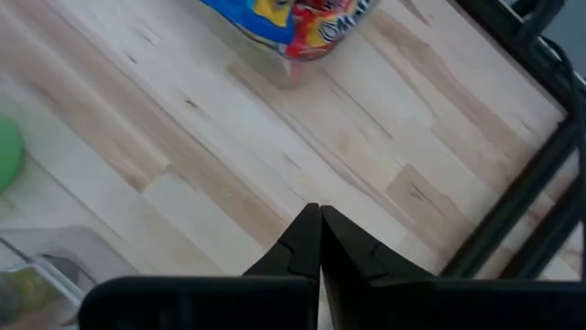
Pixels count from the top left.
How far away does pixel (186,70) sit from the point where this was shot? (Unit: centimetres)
Close to 31.4 centimetres.
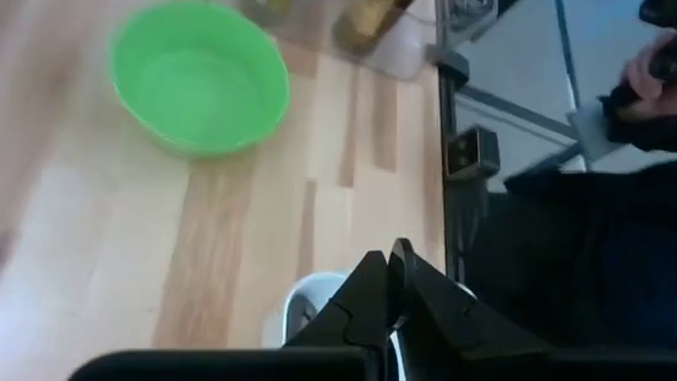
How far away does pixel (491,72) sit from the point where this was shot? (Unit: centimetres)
Close to 164.7 centimetres.
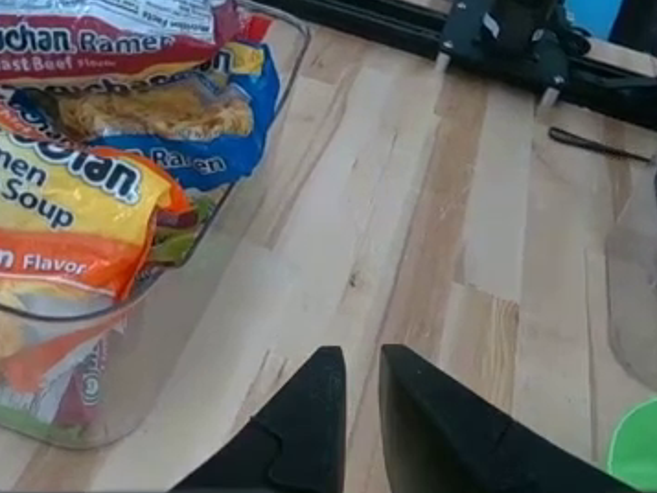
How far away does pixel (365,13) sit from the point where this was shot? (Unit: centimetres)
Close to 60.8 centimetres.
